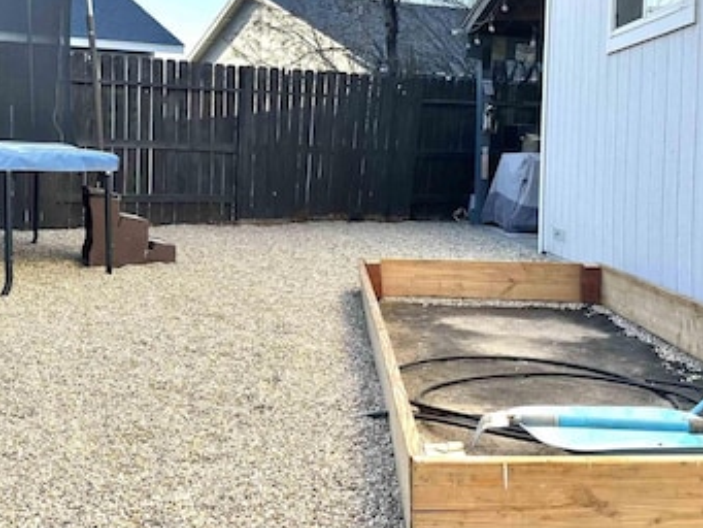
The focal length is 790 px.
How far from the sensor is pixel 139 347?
3183 mm

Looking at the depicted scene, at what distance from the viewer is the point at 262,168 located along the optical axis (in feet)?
26.2

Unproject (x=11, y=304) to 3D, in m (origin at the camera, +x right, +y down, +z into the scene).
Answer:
(-1.70, 0.20, 3.87)

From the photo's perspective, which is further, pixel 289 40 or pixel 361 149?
pixel 289 40

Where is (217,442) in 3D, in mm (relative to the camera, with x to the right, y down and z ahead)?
(-370, 484, 2203)

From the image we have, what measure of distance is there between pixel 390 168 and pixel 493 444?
6616 millimetres

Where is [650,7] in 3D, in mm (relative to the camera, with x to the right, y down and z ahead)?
(1532, -1327, 4123)

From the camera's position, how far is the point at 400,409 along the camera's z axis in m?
1.99

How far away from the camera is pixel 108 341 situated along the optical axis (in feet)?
10.7

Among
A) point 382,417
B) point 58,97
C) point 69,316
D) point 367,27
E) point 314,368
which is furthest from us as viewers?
point 367,27

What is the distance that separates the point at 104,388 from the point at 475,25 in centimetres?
676

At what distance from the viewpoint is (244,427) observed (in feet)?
7.63

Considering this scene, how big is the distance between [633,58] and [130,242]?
127 inches

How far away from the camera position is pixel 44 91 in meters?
5.46

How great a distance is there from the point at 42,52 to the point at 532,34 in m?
5.57

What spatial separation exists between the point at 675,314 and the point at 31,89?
4438 mm

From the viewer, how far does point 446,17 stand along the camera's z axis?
14569 mm

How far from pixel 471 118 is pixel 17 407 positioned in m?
7.29

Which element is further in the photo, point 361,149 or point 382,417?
point 361,149

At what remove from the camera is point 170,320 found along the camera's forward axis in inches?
145

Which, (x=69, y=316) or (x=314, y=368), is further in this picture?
(x=69, y=316)

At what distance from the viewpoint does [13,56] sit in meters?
5.61

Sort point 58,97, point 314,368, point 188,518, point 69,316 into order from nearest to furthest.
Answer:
point 188,518 → point 314,368 → point 69,316 → point 58,97
